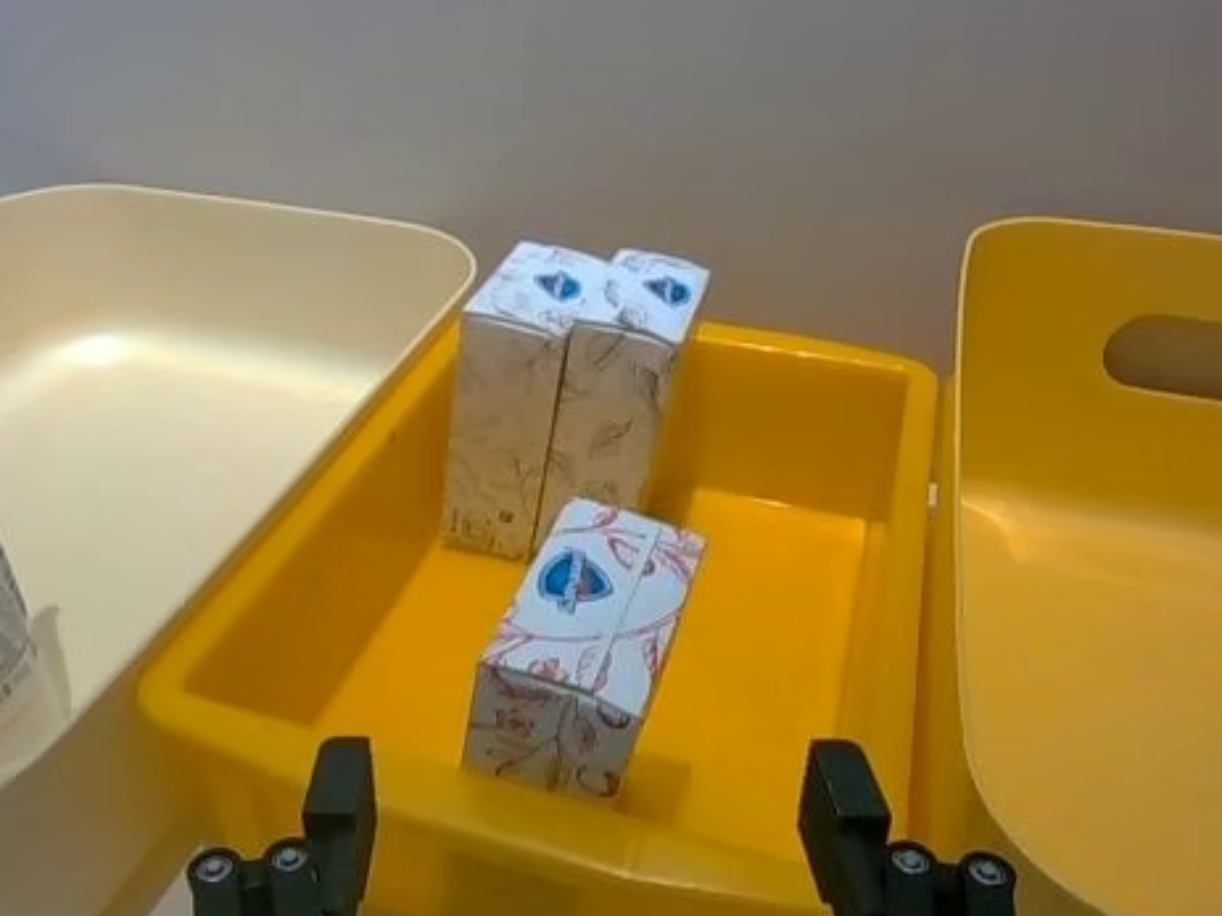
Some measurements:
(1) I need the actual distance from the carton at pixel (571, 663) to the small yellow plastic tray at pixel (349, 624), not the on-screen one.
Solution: 0.147 metres.
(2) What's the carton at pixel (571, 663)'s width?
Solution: 0.034 metres.
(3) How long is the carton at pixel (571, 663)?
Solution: 0.067 metres.
